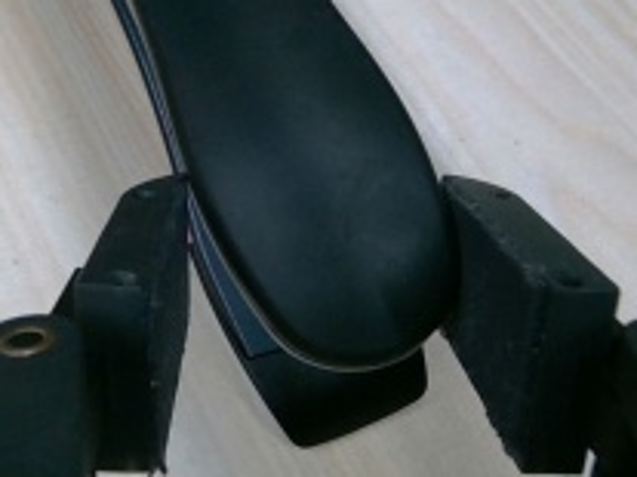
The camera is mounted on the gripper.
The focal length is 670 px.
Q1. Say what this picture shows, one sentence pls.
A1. A black stapler-like object with a rounded top sits between two dark gripper jaws over a pale, wood-grained surface.

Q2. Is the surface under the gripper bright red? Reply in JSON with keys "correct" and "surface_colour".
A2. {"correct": false, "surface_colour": "pale beige with a wood-like grain"}

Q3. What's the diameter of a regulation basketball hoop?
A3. A regulation basketball hoop is 18 inches (about 46 cm) across on the inside.

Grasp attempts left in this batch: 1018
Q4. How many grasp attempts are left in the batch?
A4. There are 1018 grasp attempts left in the batch.

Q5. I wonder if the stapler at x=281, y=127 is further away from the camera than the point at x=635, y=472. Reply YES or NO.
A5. YES

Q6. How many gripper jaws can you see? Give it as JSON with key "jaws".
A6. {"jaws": 2}

